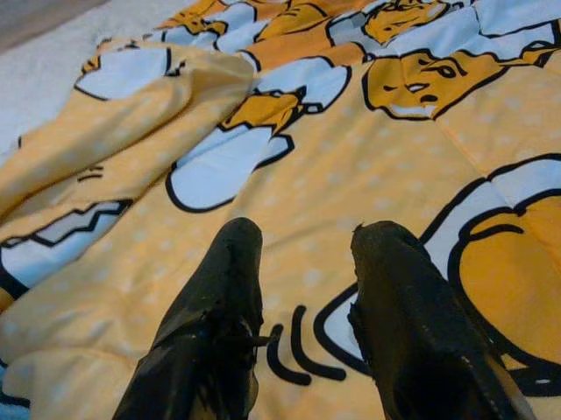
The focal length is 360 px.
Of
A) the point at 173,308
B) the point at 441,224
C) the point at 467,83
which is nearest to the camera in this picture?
the point at 173,308

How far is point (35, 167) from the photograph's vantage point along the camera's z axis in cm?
32.9

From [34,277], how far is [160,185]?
12.0 cm

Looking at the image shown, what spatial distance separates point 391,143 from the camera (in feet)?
0.908

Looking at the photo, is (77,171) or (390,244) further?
(77,171)

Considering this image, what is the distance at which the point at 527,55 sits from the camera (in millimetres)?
319

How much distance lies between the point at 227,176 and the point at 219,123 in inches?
3.18

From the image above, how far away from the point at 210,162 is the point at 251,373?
27.6cm

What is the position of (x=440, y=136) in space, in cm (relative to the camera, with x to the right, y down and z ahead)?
(12.1, -5.4, 26.7)

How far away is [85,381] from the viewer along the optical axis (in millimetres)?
200

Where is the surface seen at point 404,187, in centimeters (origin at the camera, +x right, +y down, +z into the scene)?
(8.4, -1.4, 24.0)

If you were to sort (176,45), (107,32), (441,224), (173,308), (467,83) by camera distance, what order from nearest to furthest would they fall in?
(173,308) < (441,224) < (467,83) < (176,45) < (107,32)

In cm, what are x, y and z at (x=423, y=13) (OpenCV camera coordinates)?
(18.3, -24.8, 45.1)

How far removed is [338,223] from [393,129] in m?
0.105

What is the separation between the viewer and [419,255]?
79mm

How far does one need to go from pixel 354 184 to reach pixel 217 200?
0.113 m

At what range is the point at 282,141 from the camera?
1.045ft

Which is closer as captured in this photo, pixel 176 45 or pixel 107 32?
pixel 176 45

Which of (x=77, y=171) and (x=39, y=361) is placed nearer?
(x=39, y=361)

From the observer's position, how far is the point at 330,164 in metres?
0.279

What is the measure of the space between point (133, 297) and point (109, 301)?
0.018m

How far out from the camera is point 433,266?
0.249 ft

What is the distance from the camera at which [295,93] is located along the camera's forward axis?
1.213ft
